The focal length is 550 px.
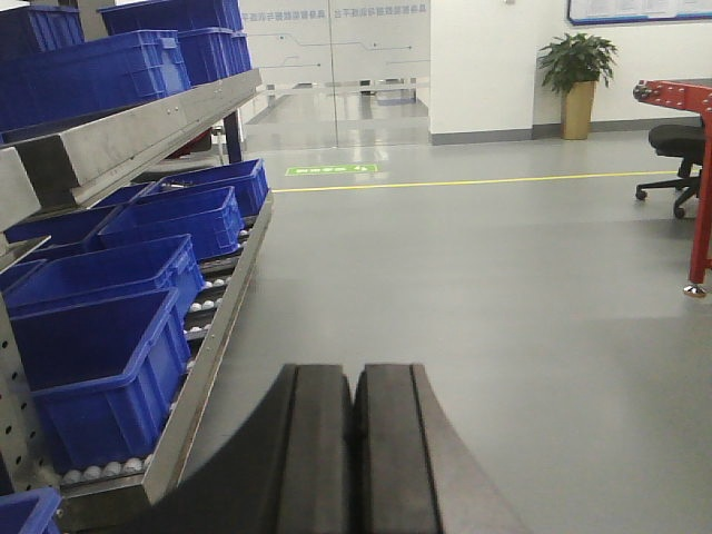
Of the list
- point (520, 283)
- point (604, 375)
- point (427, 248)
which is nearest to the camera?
point (604, 375)

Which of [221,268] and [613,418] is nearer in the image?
[613,418]

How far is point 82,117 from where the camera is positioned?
3.741ft

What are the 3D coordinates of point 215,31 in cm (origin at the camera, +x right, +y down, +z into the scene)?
(-39.2, -63.4, 165.8)

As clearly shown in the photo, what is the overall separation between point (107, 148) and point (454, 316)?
5.085ft

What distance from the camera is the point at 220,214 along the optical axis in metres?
1.833

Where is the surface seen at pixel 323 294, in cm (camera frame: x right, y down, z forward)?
(-9.4, 22.6, 233.8)

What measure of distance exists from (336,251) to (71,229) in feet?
4.107

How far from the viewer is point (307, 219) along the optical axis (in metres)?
3.323

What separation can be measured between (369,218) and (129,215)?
1.538 metres

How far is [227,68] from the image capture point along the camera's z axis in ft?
5.998

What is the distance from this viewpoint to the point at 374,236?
299.6 cm

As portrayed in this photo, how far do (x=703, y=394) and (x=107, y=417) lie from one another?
1.588 metres

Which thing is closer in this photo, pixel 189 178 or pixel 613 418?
pixel 613 418

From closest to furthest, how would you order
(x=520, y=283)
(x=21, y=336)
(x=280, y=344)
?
(x=21, y=336) → (x=280, y=344) → (x=520, y=283)

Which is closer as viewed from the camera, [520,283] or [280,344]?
[280,344]

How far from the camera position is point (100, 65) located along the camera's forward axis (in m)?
1.237

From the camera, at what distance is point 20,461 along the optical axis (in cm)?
77.3

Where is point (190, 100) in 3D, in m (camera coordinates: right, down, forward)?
(-0.365, -0.334, 1.297)

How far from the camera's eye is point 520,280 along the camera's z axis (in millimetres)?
2357

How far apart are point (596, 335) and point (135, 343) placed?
59.83 inches

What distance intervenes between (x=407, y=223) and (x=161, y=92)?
2.055m

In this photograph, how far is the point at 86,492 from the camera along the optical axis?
0.884 m
